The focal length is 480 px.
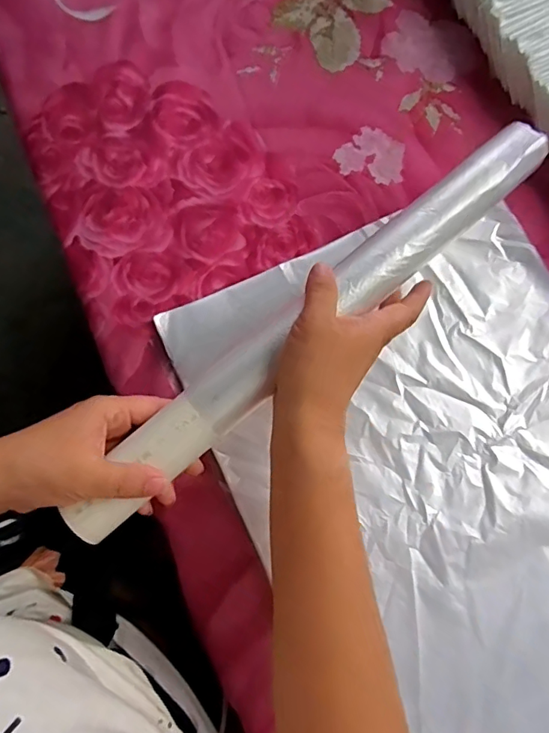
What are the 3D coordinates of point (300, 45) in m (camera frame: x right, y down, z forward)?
(0.024, -0.304, 0.432)

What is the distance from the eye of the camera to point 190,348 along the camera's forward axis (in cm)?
37.7

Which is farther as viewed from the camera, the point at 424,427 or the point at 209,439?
the point at 424,427

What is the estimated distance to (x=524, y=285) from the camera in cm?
39.1

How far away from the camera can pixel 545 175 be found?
0.41 meters

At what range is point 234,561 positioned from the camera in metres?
0.36

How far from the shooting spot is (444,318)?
387mm

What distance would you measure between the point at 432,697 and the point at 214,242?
36.8 cm

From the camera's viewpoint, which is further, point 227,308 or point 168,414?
point 227,308

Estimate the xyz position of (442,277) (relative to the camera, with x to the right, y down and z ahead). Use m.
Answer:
(0.138, -0.074, 0.390)

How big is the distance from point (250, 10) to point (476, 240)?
0.31 m

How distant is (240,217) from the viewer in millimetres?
400

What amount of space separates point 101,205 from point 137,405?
0.20 metres

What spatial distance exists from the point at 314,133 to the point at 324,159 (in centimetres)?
2.9

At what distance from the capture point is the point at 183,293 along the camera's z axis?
0.39m

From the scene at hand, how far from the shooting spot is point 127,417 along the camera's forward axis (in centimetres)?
30.9

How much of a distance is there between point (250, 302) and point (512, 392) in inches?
8.55

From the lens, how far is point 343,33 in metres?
0.43

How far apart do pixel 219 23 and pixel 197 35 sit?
24 mm

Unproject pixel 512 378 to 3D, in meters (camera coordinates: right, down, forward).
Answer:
(0.186, 0.008, 0.379)

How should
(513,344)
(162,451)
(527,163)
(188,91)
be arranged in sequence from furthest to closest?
(188,91)
(513,344)
(527,163)
(162,451)

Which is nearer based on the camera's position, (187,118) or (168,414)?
(168,414)

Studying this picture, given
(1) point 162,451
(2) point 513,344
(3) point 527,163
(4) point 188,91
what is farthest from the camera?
(4) point 188,91
